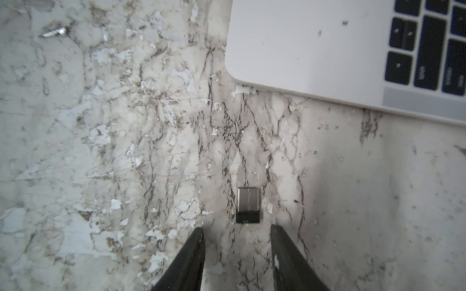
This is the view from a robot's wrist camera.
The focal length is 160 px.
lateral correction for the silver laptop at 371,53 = Right
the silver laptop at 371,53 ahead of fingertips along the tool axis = 4.4 centimetres
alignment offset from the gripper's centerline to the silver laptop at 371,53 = 7.8 centimetres right / 9.0 centimetres up
